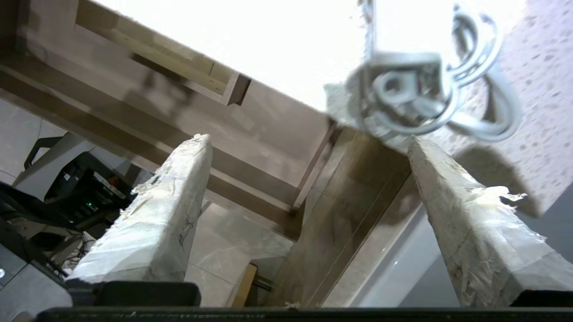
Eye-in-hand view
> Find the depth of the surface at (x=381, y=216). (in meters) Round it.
roughly 0.49 meters
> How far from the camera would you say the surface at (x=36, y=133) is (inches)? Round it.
roughly 48 inches
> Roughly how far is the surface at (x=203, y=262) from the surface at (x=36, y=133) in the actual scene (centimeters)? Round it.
roughly 90 centimeters
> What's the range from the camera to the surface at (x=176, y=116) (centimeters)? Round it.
roughly 83 centimeters
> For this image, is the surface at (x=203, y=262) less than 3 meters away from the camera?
yep
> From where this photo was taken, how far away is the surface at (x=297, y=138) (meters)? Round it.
roughly 0.80 meters
